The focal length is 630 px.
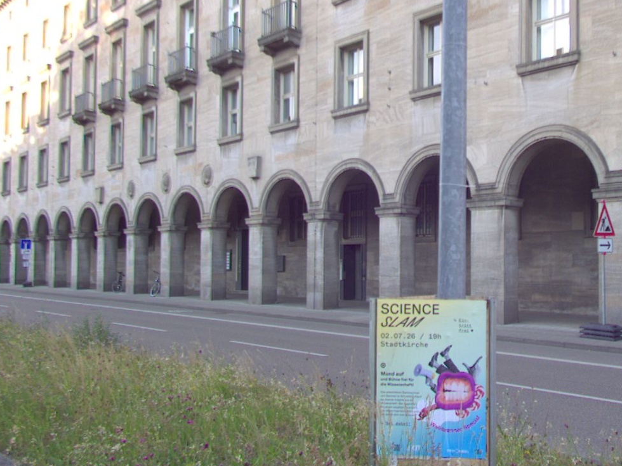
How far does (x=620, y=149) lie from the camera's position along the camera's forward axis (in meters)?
13.7

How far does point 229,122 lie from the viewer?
27429mm

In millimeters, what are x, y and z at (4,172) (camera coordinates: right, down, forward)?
(-21760, -4202, 50210)

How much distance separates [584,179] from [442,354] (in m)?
9.01

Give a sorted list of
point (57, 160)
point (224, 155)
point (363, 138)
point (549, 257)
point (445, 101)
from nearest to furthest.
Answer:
point (445, 101) → point (549, 257) → point (363, 138) → point (224, 155) → point (57, 160)

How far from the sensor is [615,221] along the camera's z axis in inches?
536

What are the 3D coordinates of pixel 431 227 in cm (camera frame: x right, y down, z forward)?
(439, -20, 2278)

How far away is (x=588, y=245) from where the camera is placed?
1772 cm

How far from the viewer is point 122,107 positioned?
3466cm

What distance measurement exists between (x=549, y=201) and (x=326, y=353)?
1051cm

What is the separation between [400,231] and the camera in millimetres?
19186

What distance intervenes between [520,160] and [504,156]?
0.44 metres

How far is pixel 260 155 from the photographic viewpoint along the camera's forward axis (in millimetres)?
25035

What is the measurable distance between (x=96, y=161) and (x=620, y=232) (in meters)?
30.4

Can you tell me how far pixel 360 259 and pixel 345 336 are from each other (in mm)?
11201

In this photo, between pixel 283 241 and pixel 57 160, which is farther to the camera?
pixel 57 160

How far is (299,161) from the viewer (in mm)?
23152

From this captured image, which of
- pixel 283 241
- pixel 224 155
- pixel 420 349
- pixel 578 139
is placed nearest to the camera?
pixel 420 349

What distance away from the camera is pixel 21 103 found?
156 feet

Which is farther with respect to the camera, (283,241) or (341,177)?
(283,241)

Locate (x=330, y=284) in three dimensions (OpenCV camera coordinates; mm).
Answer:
(716, 1721, 22040)

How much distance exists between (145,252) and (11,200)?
19.8 m

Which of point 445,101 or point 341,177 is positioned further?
point 341,177
